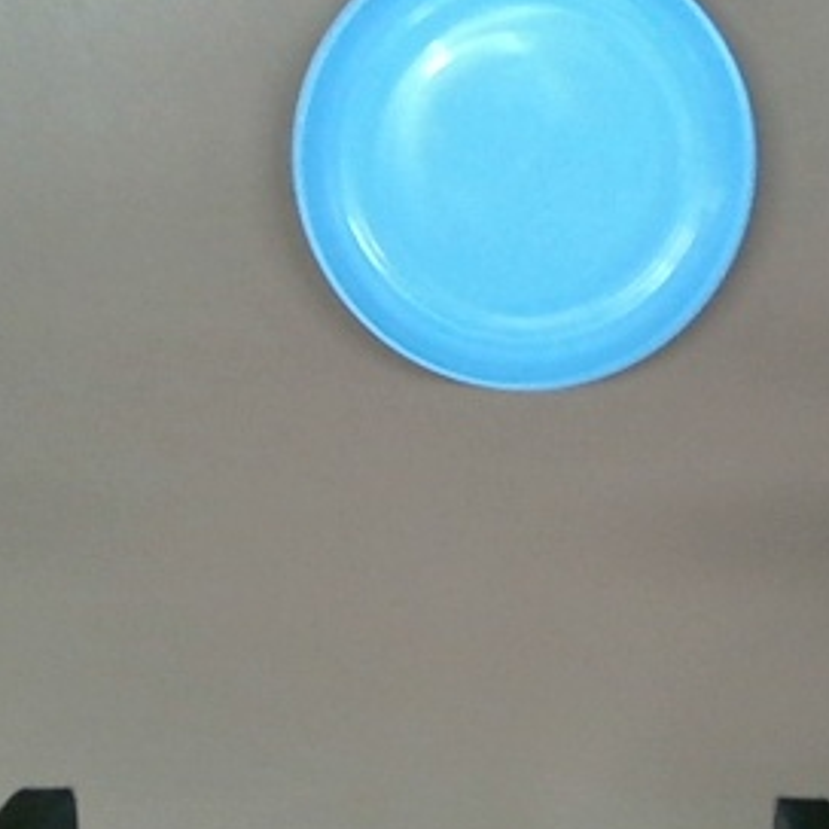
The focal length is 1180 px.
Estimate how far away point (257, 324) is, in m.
0.555
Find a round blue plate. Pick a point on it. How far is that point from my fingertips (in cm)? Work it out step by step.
Where the fingertips would meet: at (436, 818), depth ≈ 16.4 cm
Round blue plate: at (522, 117), depth ≈ 52.4 cm
Ahead = object depth - fingertip depth = 52.4 - 16.4 = 36.0 cm
Right of the fingertips ≈ 1.5 cm
Down from the fingertips ≈ -18.0 cm
Distance = sqrt(ahead^2 + right^2 + down^2) = sqrt(36.0^2 + 1.5^2 + (-18.0)^2) = 40.3 cm
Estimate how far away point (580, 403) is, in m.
0.560
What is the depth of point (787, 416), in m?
0.558
